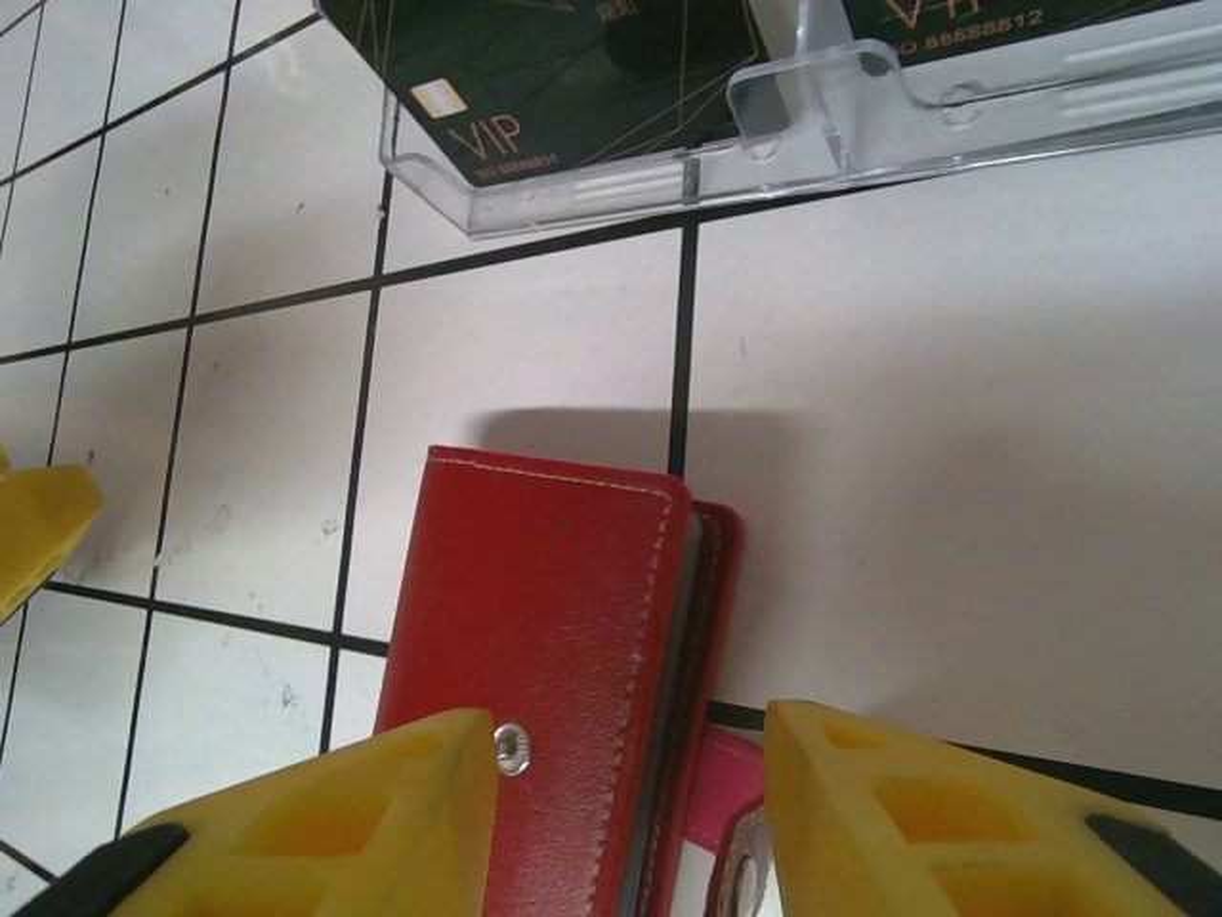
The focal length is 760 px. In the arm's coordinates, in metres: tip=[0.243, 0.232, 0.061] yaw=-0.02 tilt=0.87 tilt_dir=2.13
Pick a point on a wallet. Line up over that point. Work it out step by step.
Wallet: at (545, 631)
Going straight down, the gripper lands at: (783, 711)
Offset right in the image: about -0.032 m
Offset up in the image: about 0.015 m
Image right, in the arm's axes = (cos(yaw), sin(yaw)) = (cos(-0.02), sin(-0.02)) = (1.000, -0.020)
Image up, in the arm's axes = (-sin(yaw), cos(yaw)) = (0.020, 1.000)
Move = offset right * image right + offset up * image up = -0.032 * (1.000, -0.020) + 0.015 * (0.020, 1.000) = (-0.032, 0.016) m
Target = tip + move = (0.243, 0.232) + (-0.032, 0.016) = (0.211, 0.248) m
Distance to move = sqrt((-0.032)^2 + 0.016^2) = 0.036 m
Already lined up (within 0.02 m)? 0.036 >= 0.02, so no
